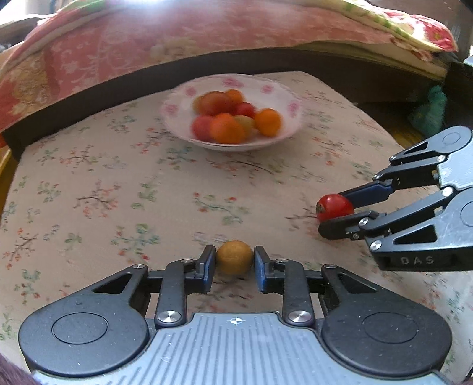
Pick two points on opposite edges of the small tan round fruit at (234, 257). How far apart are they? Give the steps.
Actual size ≈ 2.4 cm
Opposite edges: (234, 240), (234, 275)
Size in pixels = 275 − 240 = 35 px
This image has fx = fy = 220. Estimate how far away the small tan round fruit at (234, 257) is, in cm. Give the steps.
Depth = focal length × actual size ÷ size in pixels = 220 × 2.4 ÷ 35 = 15.1 cm
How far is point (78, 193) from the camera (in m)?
0.203
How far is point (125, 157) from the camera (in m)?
0.239
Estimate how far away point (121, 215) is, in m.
0.190
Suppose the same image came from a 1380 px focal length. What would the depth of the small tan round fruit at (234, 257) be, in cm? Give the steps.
Depth = focal length × actual size ÷ size in pixels = 1380 × 2.4 ÷ 35 = 94.6 cm
